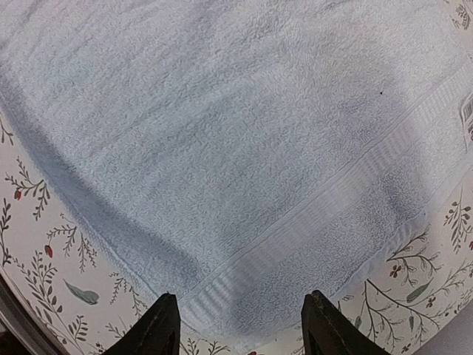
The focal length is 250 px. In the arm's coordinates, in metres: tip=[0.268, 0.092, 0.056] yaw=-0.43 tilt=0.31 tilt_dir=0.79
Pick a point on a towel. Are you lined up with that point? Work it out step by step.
Towel: pixel (240, 148)
Where the gripper would land: (230, 251)
Error right in the image ≈ 0.007 m
Error up in the image ≈ 0.061 m
Image right, in the arm's axes = (cos(yaw), sin(yaw)) = (cos(-0.43), sin(-0.43)) = (0.909, -0.417)
Image up, in the arm's axes = (-sin(yaw), cos(yaw)) = (0.417, 0.909)
Move = error right × image right + error up × image up = 0.007 × (0.909, -0.417) + 0.061 × (0.417, 0.909) = (0.032, 0.053) m
New position = tip + move = (0.268, 0.092) + (0.032, 0.053) = (0.300, 0.145) m
Length of the move = √(0.032² + 0.053²) = 0.062 m
Lined up (within 0.02 m)? 0.062 ≥ 0.02, so no
